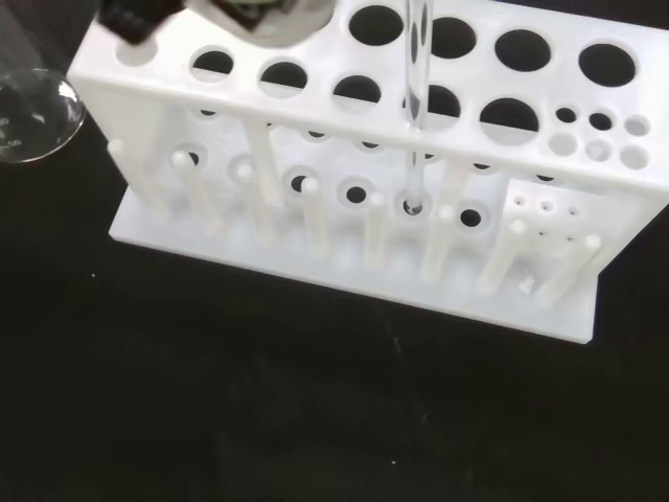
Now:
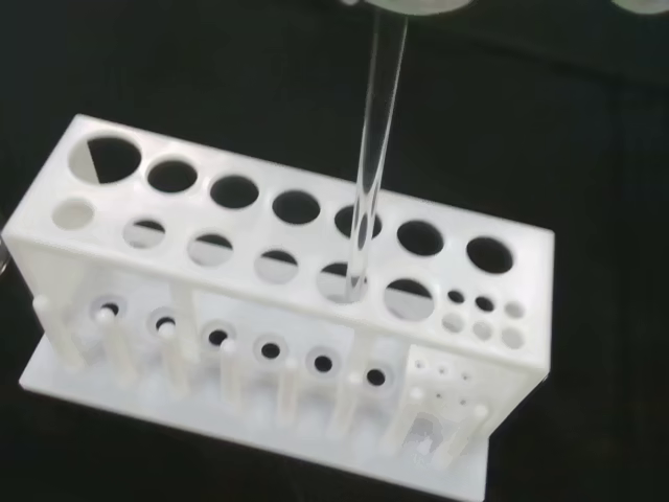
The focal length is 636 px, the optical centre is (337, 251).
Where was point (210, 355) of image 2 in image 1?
[294, 200]
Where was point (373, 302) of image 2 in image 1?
[466, 127]
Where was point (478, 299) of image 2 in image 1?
[592, 116]
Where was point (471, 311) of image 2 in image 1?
[585, 130]
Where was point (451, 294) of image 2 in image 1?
[560, 112]
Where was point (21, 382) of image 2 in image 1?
[110, 233]
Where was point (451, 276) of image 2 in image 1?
[560, 92]
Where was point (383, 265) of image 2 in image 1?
[478, 84]
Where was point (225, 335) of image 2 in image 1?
[306, 177]
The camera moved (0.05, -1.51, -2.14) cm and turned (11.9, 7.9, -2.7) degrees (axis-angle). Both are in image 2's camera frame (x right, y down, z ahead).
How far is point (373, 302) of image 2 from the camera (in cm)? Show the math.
In image 1: (466, 127)
Lens distortion: small
Without the rotation = (466, 127) rotated by (-11.9, -7.9, 2.7) degrees = (377, 266)
Parallax in y = 266 − 302 = -36 px
Pixels from centre = 266 − 251 = 15 px
Depth = (focal length × move down − pixels from centre × move ahead) / parallax = (636 × (-1.51) − 15 × (-2.14)) / (-36) = (-960.36 − (-32.1)) / (-36) = -928.26 / (-36) = 25.8 cm
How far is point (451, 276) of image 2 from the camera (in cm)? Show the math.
In image 1: (560, 92)
Lens distortion: small
Without the rotation = (560, 92) rotated by (-11.9, -7.9, 2.7) degrees = (464, 239)
Parallax in y = 239 − 276 = -37 px
Pixels from centre = 239 − 251 = -12 px
Depth = (focal length × move down − pixels from centre × move ahead) / parallax = (636 × (-1.51) − (-12) × (-2.14)) / (-37) = (-960.36 − 25.68) / (-37) = -986.04 / (-37) = 26.6 cm
